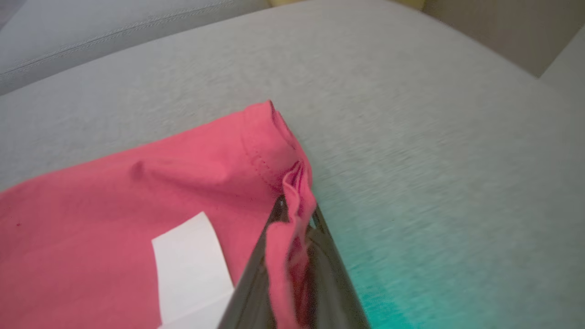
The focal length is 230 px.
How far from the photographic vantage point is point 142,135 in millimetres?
142

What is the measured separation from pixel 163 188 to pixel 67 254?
5.2cm

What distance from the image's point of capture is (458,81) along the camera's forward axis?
16.6 centimetres

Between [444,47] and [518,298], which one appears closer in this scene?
[518,298]

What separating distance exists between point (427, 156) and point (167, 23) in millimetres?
459

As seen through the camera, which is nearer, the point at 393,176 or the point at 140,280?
the point at 140,280

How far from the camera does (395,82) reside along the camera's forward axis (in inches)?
6.46

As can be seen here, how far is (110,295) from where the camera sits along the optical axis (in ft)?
0.30

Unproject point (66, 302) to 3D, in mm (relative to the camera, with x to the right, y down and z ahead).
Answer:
(-96, 50, 90)

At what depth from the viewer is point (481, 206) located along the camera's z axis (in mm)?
112

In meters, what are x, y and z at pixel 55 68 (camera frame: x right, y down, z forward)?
(-0.393, -0.190, 0.351)

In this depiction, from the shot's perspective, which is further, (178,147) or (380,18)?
(380,18)

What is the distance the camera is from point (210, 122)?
13.8 centimetres

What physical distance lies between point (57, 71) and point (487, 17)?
753 millimetres

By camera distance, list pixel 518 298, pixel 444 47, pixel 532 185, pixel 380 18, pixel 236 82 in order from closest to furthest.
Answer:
pixel 518 298 → pixel 532 185 → pixel 236 82 → pixel 444 47 → pixel 380 18

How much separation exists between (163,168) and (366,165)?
0.11 m

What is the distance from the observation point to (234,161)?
10.5cm

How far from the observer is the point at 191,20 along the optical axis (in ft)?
1.26

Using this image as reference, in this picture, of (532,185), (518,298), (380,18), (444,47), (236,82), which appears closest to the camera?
(518,298)

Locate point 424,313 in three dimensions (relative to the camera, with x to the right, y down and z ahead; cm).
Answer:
(5.3, 5.2, 8.9)

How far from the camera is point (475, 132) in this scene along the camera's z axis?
13.7 centimetres

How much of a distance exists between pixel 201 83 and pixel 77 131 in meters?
0.09

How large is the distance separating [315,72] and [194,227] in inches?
5.55
